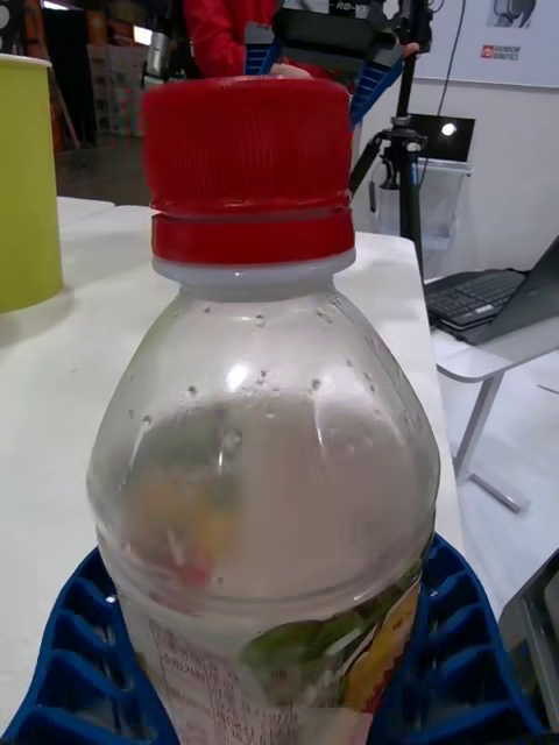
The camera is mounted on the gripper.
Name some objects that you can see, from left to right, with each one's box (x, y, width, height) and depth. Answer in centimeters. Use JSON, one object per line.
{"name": "yellow-green cup", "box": [0, 55, 62, 257], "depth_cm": 48.4}
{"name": "white side table", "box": [0, 207, 462, 524], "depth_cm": 40.6}
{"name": "white side table", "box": [57, 197, 57, 31], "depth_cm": 86.6}
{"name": "black tripod", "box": [349, 0, 83, 279], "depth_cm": 130.3}
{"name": "black laptop", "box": [410, 114, 65, 49], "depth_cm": 222.4}
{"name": "black laptop", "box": [425, 237, 134, 109], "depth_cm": 94.4}
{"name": "white side table", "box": [432, 317, 127, 195], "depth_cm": 82.4}

